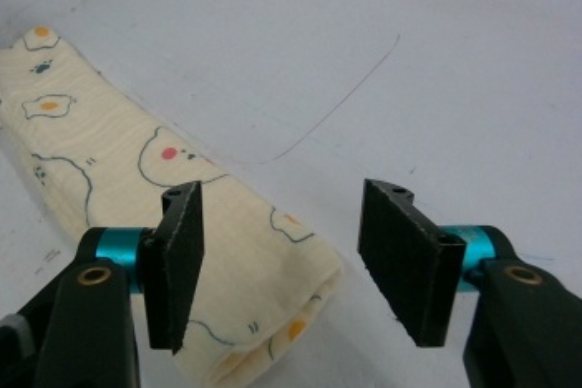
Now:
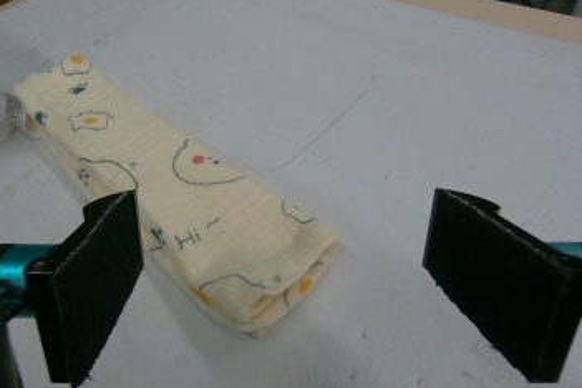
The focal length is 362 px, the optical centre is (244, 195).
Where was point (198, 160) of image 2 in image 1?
[169, 154]
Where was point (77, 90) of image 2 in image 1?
[40, 68]
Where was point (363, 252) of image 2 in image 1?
hidden
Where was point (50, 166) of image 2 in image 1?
[11, 161]
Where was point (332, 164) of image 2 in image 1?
[341, 155]
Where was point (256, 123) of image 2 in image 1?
[247, 102]
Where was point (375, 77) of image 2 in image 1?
[400, 36]
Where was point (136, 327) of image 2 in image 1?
hidden
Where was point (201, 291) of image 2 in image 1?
hidden
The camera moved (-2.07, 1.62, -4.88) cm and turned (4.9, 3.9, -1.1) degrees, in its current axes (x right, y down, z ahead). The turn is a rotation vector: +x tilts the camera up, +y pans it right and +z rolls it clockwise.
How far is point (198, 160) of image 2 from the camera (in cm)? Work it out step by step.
In image 1: (169, 154)
Lens distortion: small
With the camera's turn undone = (169, 154) rotated by (-4.9, -3.9, 1.1) degrees = (144, 183)
Disparity in x = 144 - 198 = -54 px
Pixels from centre = 144 - 244 = -100 px
Depth = (focal length * move right - pixels from centre * move ahead) / disparity = (362 * (-2.07) - (-100) * (-4.88)) / (-54) = (-749.34 - 488) / (-54) = -1237.34 / (-54) = 22.9 cm
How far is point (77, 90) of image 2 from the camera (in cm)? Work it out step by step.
In image 1: (40, 68)
Lens distortion: small
With the camera's turn undone = (40, 68) rotated by (-4.9, -3.9, 1.1) degrees = (15, 93)
Disparity in x = 15 - 77 = -62 px
Pixels from centre = 15 - 244 = -229 px
Depth = (focal length * move right - pixels from centre * move ahead) / disparity = (362 * (-2.07) - (-229) * (-4.88)) / (-62) = (-749.34 - 1117.52) / (-62) = -1866.86 / (-62) = 30.1 cm
